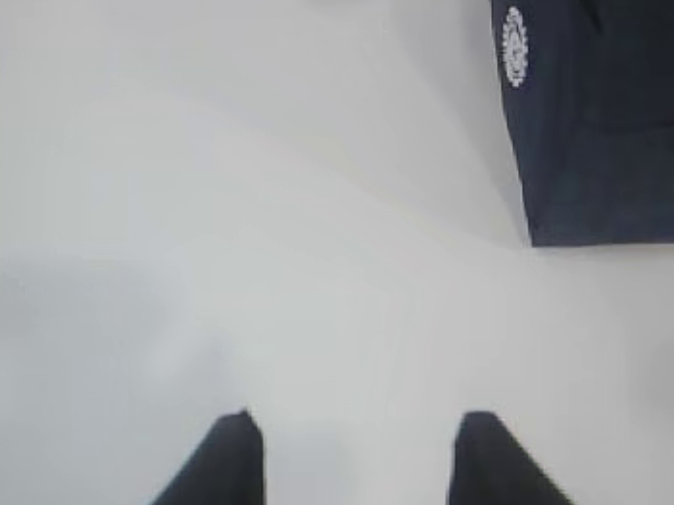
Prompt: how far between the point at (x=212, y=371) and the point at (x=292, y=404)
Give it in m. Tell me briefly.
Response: Estimated: 0.039m.

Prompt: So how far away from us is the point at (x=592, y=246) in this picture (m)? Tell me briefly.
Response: Maybe 0.417m.

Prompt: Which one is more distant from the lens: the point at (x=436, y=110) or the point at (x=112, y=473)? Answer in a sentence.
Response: The point at (x=436, y=110), it's more distant.

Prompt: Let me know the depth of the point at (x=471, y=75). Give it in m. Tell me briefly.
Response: Around 0.484m.

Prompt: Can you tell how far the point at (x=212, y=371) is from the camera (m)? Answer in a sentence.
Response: The depth is 0.401m.

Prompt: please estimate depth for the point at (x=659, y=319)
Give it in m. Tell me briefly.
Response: Roughly 0.393m.

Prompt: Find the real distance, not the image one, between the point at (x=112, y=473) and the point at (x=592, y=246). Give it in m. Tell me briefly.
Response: About 0.225m, straight-line.

